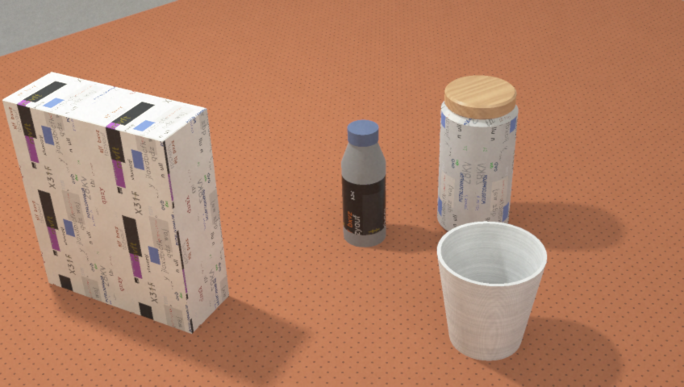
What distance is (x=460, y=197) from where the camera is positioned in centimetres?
90.1

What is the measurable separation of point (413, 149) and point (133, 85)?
1.372 feet

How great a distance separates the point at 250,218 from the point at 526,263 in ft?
1.04

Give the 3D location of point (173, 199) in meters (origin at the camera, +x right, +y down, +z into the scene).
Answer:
(-0.137, 0.005, 0.744)

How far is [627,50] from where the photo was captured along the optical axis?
4.286 ft

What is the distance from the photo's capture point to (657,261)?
0.89 m

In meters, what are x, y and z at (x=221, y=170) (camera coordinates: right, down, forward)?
(-0.139, -0.027, 1.057)

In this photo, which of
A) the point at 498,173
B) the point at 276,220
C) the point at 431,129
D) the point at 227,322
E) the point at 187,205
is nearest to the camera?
the point at 187,205

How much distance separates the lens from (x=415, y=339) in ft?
2.64

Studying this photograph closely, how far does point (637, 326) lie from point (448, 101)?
0.27m

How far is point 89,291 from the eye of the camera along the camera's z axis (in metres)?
0.86

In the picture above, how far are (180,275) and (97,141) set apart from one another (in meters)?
0.13

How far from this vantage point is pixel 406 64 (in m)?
1.29

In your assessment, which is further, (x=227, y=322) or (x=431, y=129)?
(x=431, y=129)

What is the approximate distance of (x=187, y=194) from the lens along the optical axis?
2.493ft

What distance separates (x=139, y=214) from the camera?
76.9cm

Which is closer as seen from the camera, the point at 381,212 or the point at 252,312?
the point at 252,312

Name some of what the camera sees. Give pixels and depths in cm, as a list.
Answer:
- cup (485, 306): 73.7 cm
- jar (476, 151): 86.7 cm
